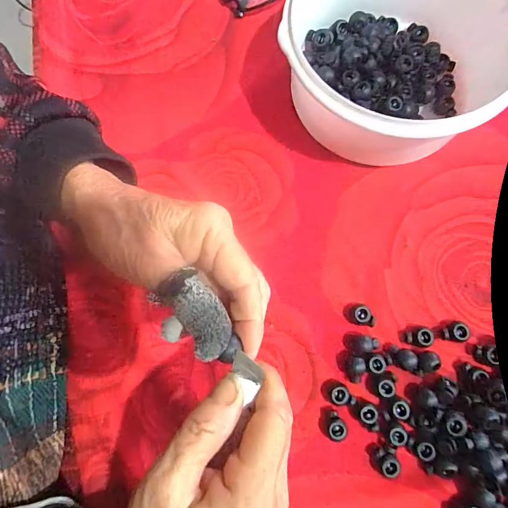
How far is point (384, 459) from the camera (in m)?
0.232
